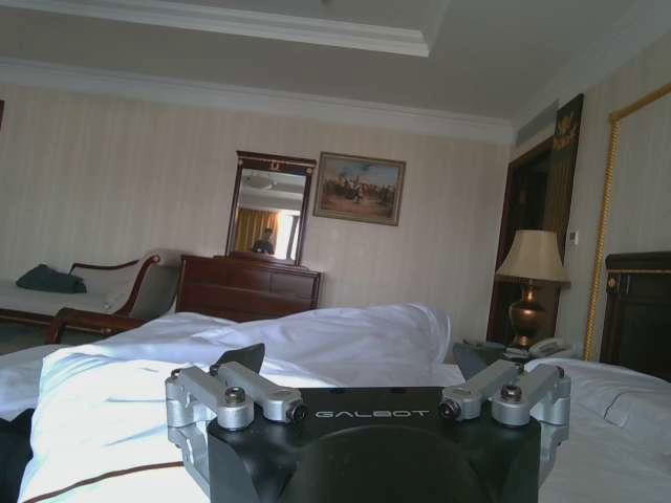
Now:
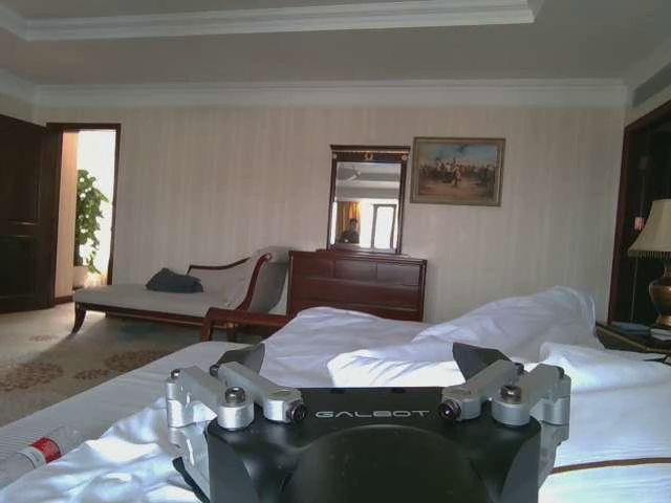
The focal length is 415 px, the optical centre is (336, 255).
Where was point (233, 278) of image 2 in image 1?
[119, 279]
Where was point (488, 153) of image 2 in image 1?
[389, 174]
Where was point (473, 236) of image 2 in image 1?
[370, 253]
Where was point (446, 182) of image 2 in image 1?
[348, 199]
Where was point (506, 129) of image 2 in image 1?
[407, 153]
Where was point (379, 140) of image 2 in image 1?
[286, 151]
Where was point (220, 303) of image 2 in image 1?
[99, 305]
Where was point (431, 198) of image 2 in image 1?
[333, 213]
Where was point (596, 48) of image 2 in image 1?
[484, 89]
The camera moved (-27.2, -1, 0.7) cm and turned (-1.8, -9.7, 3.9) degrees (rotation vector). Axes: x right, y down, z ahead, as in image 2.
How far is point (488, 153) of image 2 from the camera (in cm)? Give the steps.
Match in image 1: (389, 174)
Lens distortion: small
Without the rotation = (389, 174) rotated by (1.8, 9.7, -3.9) degrees = (457, 151)
Shift in x = 457 - 488 = -31 px
Pixels from centre = 457 - 336 = 121 px
Depth = (focal length * move right - pixels from centre * move ahead) / shift = (415 * (-27.2) - 121 * 0.7) / (-31) = (-11288 - 84.7) / (-31) = -11372.7 / (-31) = 366.9 cm
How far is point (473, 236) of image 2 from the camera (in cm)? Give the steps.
Match in image 1: (370, 253)
Lens distortion: small
Without the rotation = (370, 253) rotated by (1.8, 9.7, -3.9) degrees = (442, 235)
Shift in x = 442 - 473 = -31 px
Pixels from centre = 442 - 336 = 106 px
Depth = (focal length * move right - pixels from centre * move ahead) / shift = (415 * (-27.2) - 106 * 0.7) / (-31) = (-11288 - 74.2) / (-31) = -11362.2 / (-31) = 366.5 cm
